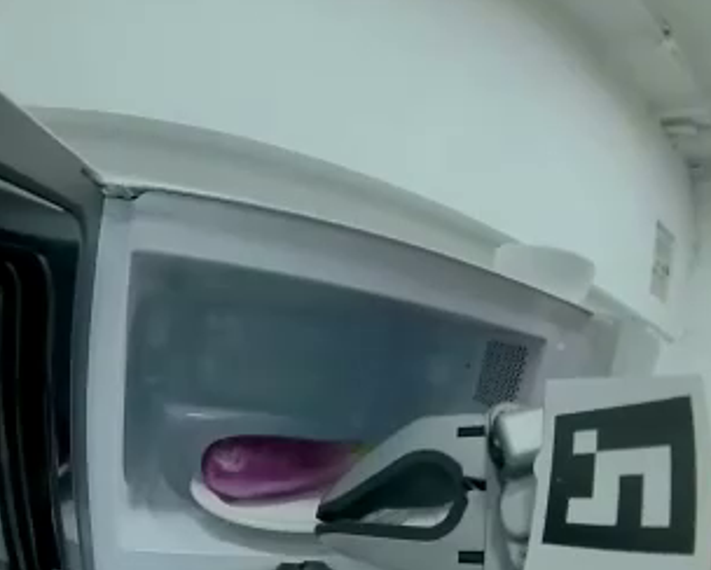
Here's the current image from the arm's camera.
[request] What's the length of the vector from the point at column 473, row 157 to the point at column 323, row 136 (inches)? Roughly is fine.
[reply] 26 in.
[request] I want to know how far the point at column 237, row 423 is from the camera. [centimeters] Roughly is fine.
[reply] 40 cm.
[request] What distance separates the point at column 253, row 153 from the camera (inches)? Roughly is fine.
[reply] 49 in.
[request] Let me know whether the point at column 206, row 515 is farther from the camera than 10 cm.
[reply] Yes.
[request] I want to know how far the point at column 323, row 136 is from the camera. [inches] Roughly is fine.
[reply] 51 in.
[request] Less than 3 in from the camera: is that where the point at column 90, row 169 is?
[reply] No.
